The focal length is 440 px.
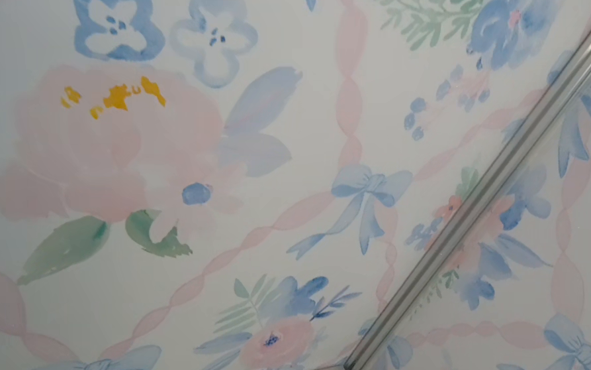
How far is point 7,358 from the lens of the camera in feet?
1.64

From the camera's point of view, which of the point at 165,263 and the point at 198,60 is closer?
the point at 198,60

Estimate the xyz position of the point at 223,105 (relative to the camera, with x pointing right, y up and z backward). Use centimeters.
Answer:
(-6.2, 6.6, -44.9)

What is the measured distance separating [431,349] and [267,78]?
583 millimetres

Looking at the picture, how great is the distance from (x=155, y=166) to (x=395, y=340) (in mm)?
606

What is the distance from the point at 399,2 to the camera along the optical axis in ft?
1.54

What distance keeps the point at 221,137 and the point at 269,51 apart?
0.09 meters

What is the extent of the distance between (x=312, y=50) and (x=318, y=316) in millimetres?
444

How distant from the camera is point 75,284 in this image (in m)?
0.49

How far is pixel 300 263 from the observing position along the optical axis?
642 mm

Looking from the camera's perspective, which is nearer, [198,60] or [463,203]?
[198,60]

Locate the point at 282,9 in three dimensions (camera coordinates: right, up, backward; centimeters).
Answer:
(-0.7, 14.1, -42.1)

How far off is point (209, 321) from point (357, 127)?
1.033ft

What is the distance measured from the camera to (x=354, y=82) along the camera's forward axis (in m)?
0.50

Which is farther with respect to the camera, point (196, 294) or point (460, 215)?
point (460, 215)

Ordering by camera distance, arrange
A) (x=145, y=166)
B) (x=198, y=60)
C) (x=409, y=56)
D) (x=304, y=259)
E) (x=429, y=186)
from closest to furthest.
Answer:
(x=198, y=60), (x=145, y=166), (x=409, y=56), (x=304, y=259), (x=429, y=186)

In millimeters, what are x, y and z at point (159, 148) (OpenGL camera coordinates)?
(-119, 27, -444)

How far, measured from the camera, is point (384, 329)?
85.4 centimetres

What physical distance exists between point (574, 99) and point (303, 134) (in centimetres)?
45.8

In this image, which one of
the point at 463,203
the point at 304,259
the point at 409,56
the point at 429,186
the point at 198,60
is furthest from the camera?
the point at 463,203

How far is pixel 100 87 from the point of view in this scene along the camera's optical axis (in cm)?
39.3

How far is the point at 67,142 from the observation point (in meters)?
0.41

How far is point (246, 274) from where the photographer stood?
0.60 metres
